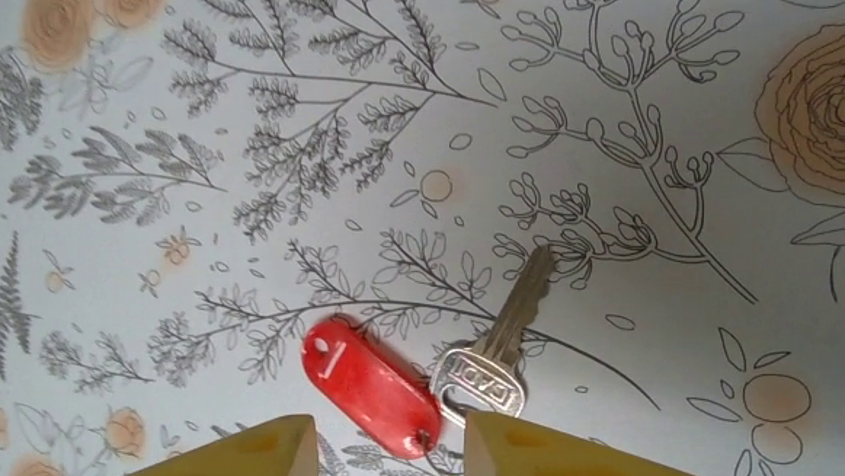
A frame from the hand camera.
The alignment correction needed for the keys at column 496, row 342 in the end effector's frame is 29 mm right and 20 mm down.
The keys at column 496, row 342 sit 63 mm from the gripper's fingertips.
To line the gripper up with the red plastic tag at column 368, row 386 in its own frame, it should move 5 mm left and 40 mm down.
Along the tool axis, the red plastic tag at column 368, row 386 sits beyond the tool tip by 58 mm.
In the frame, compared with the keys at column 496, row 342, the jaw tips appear lower.
